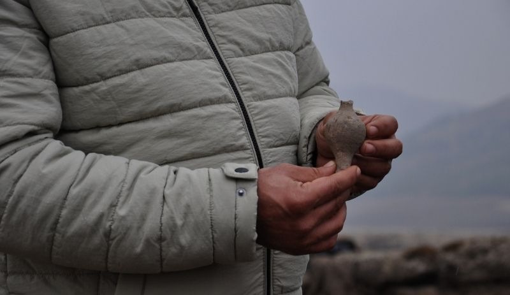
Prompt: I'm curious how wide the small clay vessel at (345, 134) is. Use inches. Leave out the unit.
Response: 2.0

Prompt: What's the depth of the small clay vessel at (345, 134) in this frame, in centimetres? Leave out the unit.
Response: 114.0

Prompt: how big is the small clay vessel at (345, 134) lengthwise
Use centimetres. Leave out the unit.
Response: 8.6

